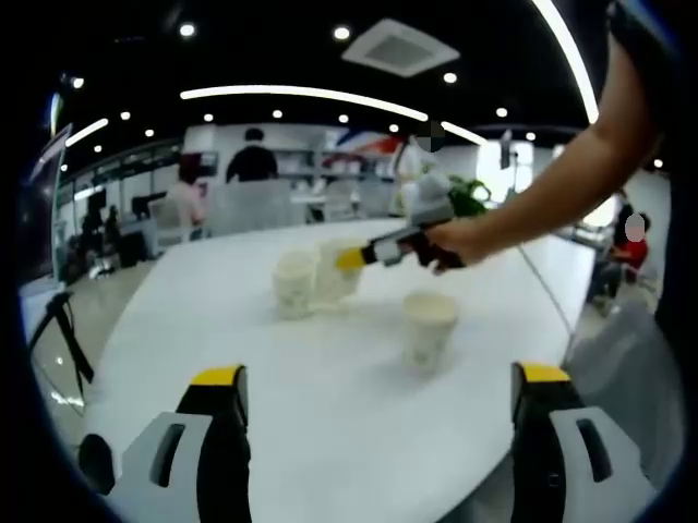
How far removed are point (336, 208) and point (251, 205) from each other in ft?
6.458

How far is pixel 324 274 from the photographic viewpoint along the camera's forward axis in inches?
14.02

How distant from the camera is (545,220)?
0.806 feet

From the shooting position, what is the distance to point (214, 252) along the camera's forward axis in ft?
2.406

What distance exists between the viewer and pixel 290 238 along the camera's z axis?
0.931 m

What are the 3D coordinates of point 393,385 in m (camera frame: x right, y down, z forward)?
(0.025, 0.143, 0.257)

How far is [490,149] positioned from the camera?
192.13 inches

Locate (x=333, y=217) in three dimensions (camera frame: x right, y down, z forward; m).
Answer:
(-0.508, -0.657, 2.940)

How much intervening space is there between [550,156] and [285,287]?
6031mm

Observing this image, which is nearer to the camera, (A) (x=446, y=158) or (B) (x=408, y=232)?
(B) (x=408, y=232)

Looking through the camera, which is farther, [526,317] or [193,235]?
[193,235]

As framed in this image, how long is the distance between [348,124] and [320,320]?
5924 millimetres

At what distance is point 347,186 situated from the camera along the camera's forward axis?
2997 mm

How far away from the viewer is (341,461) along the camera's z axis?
15.8cm

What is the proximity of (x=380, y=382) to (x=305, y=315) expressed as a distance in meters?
0.188

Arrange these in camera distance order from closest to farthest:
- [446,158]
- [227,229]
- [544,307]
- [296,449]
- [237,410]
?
1. [237,410]
2. [296,449]
3. [544,307]
4. [227,229]
5. [446,158]

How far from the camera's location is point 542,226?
25.3 cm
